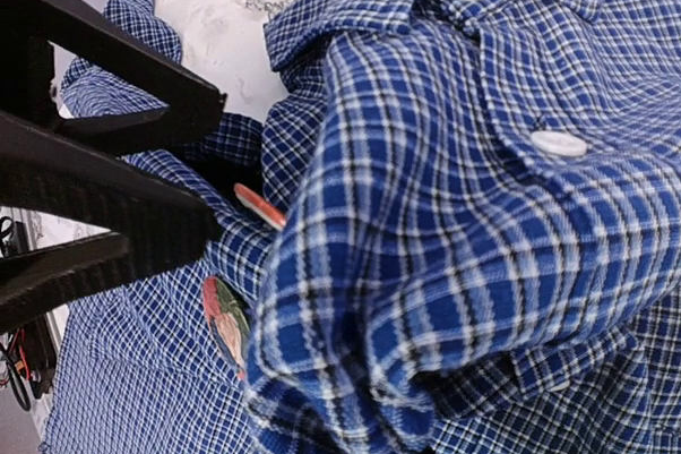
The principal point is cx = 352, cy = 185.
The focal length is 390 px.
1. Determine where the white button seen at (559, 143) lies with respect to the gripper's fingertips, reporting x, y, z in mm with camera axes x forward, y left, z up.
(-20, -42, 61)
